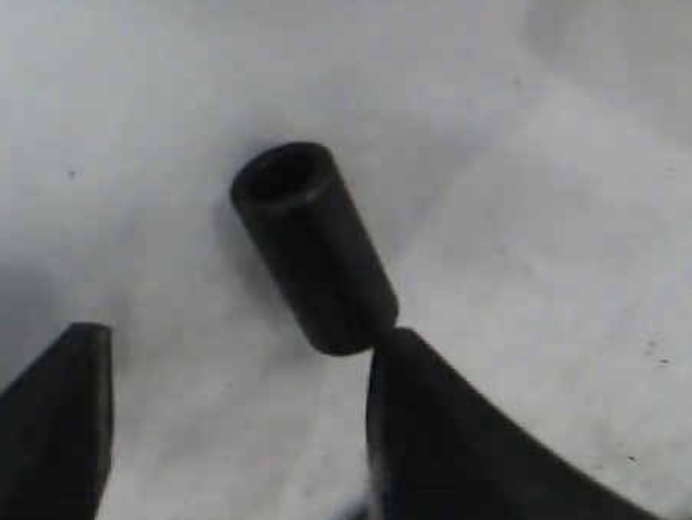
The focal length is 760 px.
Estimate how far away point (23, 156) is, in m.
0.11
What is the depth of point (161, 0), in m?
0.11
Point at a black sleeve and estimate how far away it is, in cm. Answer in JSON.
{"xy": [313, 247], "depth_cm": 11.8}
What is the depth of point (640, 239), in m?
0.17
